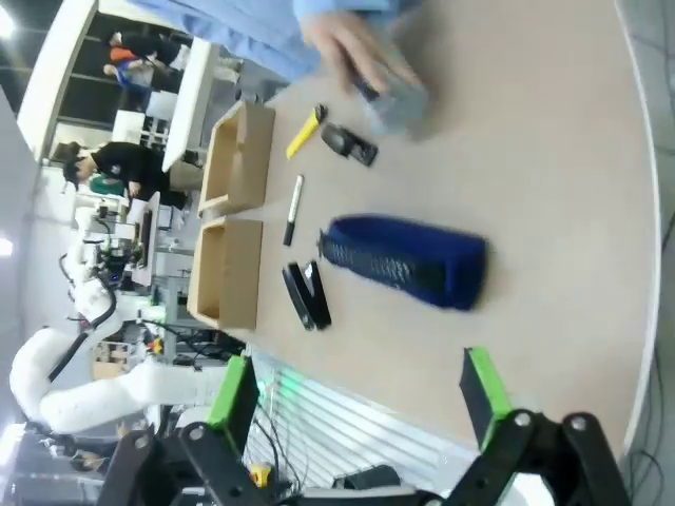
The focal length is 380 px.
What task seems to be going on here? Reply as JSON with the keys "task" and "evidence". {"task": "probably setting up or sorting tabletop items for a robot", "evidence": "a person's hand is on an object, with loose items and empty open boxes on the table in front of a gripper"}
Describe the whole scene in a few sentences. A gripper with green-tipped black fingers faces a tan table holding a few small items, including a dark blue case, a marker and a black stapler, along with two open cardboard boxes. A person in a light blue top is reaching onto the table. In the background are a white robot arm and several people in a workshop or lab.
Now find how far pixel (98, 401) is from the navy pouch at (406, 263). approx. 86.2 cm
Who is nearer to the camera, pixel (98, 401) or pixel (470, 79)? pixel (470, 79)
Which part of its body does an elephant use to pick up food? Its trunk
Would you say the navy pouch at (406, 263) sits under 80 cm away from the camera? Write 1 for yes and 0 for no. 1
